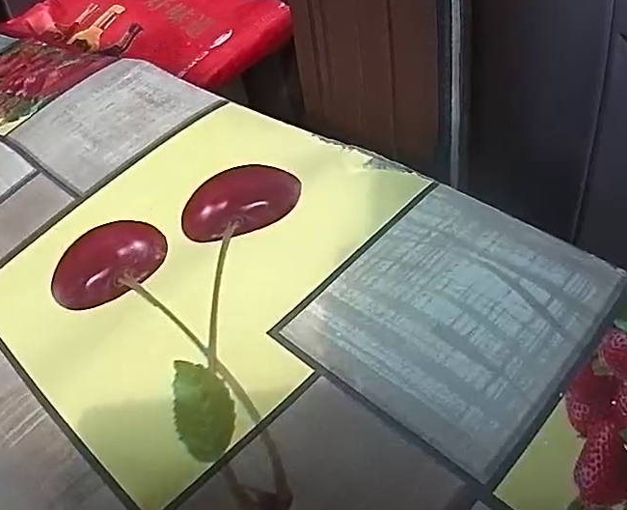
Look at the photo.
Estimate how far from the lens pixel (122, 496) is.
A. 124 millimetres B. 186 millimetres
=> A
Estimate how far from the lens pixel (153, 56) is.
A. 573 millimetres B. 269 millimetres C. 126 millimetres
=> A
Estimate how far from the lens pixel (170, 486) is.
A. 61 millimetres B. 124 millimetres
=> B
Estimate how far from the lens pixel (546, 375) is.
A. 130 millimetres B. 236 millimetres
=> A
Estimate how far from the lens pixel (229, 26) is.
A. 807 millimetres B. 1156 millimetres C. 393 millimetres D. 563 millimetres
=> D
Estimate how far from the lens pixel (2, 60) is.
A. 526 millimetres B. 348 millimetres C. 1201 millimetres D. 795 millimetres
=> B
